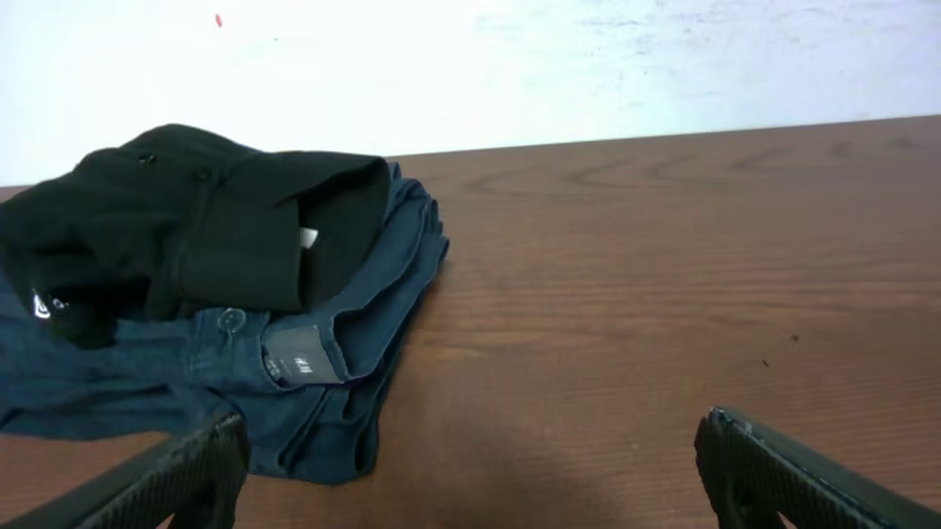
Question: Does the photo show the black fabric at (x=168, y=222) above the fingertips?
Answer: yes

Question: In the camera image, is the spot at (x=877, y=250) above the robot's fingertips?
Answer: yes

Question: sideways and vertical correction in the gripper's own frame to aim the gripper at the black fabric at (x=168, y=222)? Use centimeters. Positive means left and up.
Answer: [17.8, -2.7]

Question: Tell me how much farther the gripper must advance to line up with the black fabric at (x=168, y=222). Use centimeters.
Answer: 18.8

